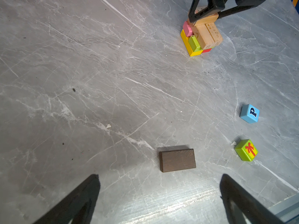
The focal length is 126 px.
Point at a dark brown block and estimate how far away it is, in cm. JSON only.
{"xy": [177, 159], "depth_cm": 21.0}
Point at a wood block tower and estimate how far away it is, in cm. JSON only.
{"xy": [202, 36], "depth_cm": 25.8}
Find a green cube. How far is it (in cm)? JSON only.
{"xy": [246, 150], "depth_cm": 24.1}
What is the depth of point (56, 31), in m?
0.234
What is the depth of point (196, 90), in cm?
27.4
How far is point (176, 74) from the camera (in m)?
0.272
